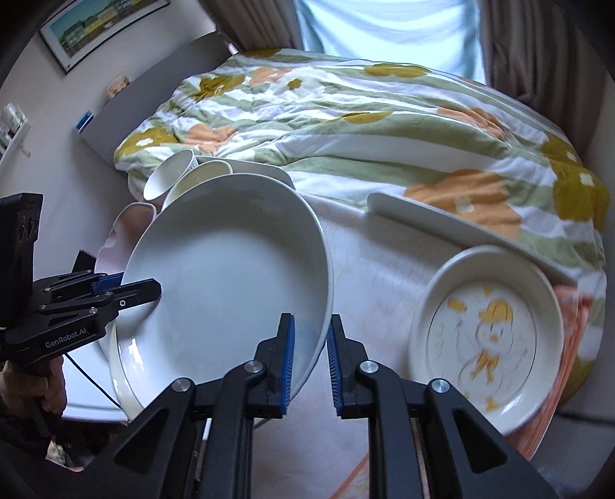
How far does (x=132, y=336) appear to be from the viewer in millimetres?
142

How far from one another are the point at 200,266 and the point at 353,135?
496 mm

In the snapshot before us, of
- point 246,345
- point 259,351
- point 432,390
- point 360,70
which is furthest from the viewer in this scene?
point 360,70

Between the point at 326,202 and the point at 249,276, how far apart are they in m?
0.16

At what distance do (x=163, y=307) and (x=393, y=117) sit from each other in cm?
57.8

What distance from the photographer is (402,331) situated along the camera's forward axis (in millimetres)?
199

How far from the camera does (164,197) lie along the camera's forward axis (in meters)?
0.30

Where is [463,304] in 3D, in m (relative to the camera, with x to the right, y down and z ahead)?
(0.151, 0.042, 0.190)

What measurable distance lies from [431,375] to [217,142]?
0.95m

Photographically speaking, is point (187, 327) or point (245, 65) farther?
point (245, 65)

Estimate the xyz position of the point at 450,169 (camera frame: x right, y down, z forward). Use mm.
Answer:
(336, -217, 452)

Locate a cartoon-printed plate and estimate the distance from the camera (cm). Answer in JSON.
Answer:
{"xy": [488, 330], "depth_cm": 17.1}

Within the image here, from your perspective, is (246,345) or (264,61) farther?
(264,61)

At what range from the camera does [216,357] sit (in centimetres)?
13.9

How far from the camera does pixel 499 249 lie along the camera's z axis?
6.79 inches

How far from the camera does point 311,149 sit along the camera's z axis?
1.875 feet

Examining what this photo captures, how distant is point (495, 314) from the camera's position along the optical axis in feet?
0.57

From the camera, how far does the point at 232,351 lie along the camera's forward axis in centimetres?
13.7

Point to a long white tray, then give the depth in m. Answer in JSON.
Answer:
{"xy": [442, 223], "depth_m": 0.203}

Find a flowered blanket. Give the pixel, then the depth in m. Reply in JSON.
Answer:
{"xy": [365, 115], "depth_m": 0.499}
